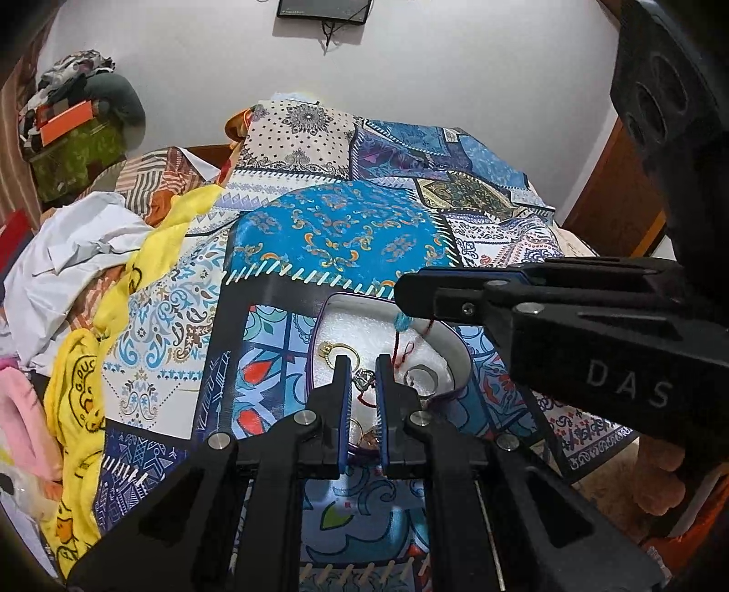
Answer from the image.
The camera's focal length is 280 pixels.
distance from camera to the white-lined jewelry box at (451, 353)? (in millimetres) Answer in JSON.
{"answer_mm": 171}
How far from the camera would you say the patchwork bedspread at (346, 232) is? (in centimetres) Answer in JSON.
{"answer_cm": 27.2}
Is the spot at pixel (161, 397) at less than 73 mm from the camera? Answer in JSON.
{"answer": false}
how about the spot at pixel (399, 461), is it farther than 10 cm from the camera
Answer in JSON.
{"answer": false}
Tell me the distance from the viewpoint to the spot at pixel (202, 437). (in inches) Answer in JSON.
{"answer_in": 5.1}
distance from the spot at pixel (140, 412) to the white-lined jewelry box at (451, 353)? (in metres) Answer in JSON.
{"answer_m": 0.236}
